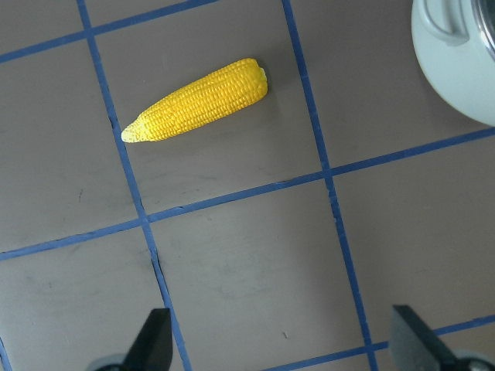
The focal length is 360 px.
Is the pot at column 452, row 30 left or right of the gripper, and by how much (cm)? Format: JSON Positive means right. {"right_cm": 16.7}
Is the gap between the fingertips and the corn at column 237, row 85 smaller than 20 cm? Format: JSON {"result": false}
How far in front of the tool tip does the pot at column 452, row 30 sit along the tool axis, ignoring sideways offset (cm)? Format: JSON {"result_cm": 17.3}
